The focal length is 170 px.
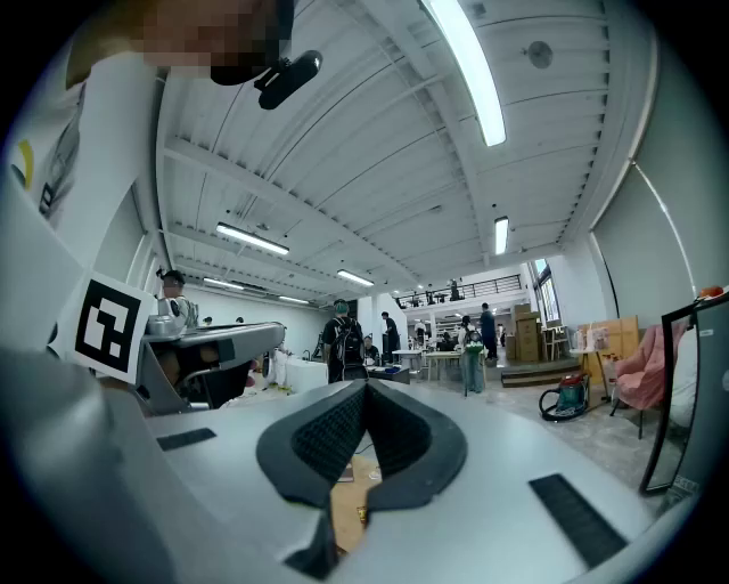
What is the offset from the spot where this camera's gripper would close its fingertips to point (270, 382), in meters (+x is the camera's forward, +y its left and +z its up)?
(3.308, 2.197, -1.969)

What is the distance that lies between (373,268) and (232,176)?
11.057ft

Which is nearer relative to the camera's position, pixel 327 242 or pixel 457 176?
pixel 457 176

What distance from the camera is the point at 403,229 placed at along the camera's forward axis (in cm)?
274.4

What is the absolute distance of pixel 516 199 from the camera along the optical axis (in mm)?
1827

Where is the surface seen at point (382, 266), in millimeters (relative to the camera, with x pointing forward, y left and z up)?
(4152, -377, 684)

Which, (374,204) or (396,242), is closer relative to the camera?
(374,204)

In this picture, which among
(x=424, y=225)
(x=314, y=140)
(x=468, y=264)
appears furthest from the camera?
(x=468, y=264)

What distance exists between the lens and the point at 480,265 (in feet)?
12.420

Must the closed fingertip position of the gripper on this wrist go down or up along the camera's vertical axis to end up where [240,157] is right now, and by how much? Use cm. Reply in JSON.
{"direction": "up", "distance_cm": 150.9}

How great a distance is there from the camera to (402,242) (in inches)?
122.98

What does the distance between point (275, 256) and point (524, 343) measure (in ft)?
21.105

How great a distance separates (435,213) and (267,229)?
7.889ft

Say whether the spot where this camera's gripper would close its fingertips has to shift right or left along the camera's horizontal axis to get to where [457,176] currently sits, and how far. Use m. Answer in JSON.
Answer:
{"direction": "right", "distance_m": 1.074}

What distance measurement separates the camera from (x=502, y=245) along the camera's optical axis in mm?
2456

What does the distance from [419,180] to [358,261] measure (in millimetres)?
2323

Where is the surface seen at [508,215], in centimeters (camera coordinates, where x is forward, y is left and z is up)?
(217.0, -228.1, 127.8)

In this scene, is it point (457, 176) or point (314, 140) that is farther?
point (457, 176)

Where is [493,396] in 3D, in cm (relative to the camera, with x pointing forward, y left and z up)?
(233.9, -220.5, -176.8)

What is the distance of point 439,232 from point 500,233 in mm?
1006

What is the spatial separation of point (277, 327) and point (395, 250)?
344.7cm

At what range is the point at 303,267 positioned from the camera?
407.9 centimetres

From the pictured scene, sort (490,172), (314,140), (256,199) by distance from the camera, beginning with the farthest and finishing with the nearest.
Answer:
(256,199) > (490,172) > (314,140)

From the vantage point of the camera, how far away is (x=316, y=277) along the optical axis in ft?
14.749

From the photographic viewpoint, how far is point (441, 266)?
163.48 inches

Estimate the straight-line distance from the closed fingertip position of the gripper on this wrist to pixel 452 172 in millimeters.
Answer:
2326

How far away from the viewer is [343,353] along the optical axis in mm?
1733
